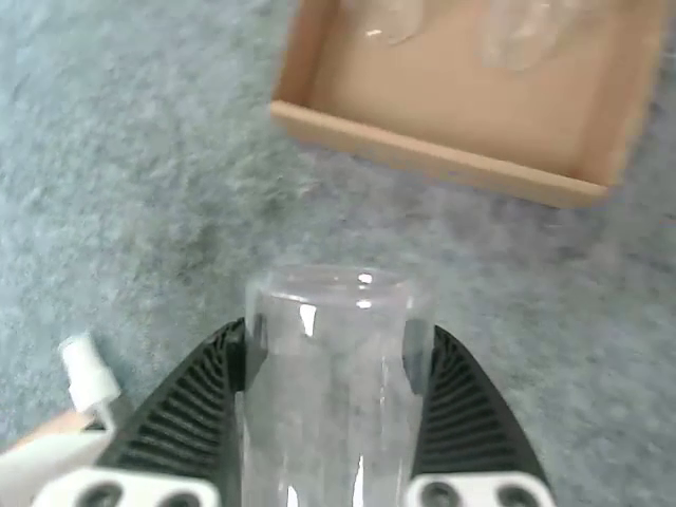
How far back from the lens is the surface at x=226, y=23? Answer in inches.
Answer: ~11.2 in.
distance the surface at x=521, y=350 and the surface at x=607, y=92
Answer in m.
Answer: ~0.136 m.
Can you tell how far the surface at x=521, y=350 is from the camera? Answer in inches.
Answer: ~9.9 in.
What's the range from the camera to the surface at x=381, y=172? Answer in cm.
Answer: ~26.5 cm.
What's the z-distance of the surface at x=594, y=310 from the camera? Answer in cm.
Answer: ~24.9 cm.
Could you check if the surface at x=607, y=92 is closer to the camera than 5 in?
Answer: No.
